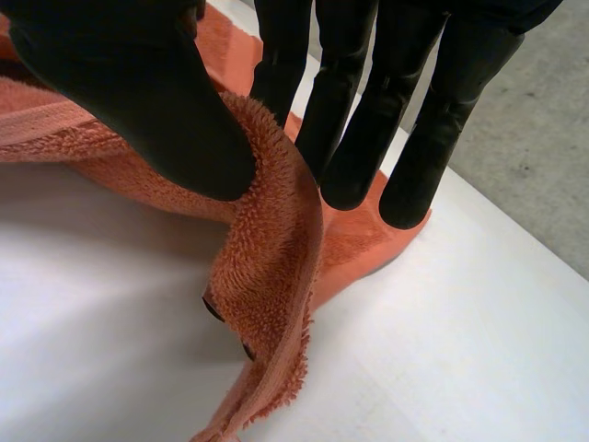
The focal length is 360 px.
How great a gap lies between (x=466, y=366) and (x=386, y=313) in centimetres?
6.7

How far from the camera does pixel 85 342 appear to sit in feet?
0.494

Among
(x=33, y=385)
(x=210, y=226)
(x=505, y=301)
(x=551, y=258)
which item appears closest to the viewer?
(x=33, y=385)

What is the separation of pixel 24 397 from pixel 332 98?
0.520 feet

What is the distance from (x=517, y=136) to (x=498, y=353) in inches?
17.90

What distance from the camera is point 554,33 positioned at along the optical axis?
549mm

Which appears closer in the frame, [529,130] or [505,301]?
[505,301]

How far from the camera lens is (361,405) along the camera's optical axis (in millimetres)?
193

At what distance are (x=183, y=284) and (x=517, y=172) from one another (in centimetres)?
62.3

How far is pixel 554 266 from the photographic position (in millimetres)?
542

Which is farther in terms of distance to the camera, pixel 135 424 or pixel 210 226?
pixel 210 226

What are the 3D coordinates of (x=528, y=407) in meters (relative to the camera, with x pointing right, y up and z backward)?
(0.170, -0.136, -0.257)

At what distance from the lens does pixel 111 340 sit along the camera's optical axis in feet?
0.509

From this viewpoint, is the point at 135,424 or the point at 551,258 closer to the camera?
the point at 135,424

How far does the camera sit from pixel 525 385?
27.5cm

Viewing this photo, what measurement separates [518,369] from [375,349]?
0.476ft

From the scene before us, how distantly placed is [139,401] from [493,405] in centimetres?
22.5

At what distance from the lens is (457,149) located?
2.177ft

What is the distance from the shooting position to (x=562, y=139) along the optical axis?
1.858 feet

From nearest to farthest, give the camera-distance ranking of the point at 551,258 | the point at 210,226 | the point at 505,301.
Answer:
1. the point at 210,226
2. the point at 505,301
3. the point at 551,258

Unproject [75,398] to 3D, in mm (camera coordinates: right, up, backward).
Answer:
(-82, -69, -137)

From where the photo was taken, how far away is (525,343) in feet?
1.055

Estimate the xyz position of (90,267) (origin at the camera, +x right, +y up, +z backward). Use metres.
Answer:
(-0.096, -0.024, -0.172)
